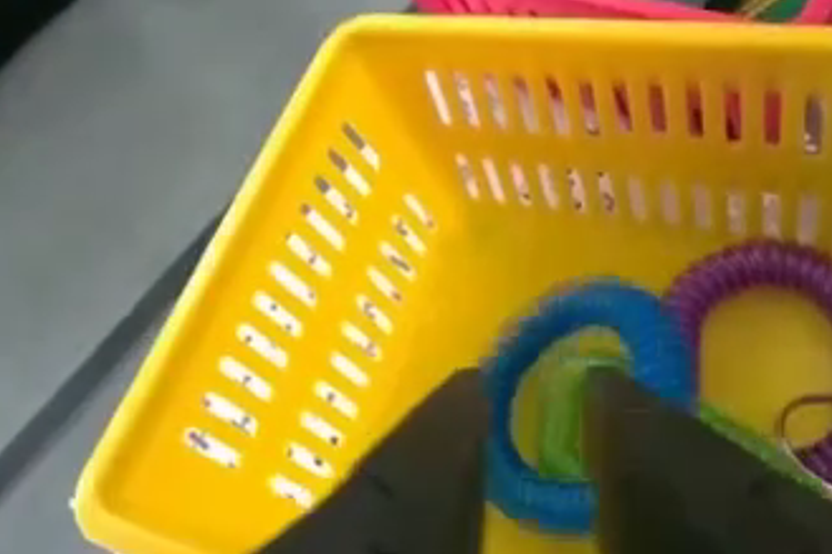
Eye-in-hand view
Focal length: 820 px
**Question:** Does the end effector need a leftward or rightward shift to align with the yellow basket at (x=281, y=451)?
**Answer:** Left

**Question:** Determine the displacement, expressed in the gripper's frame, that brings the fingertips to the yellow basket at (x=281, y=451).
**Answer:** 4.6 centimeters to the left, 3.7 centimeters down and 4.2 centimeters forward

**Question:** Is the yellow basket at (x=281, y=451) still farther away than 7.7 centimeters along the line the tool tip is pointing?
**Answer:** No

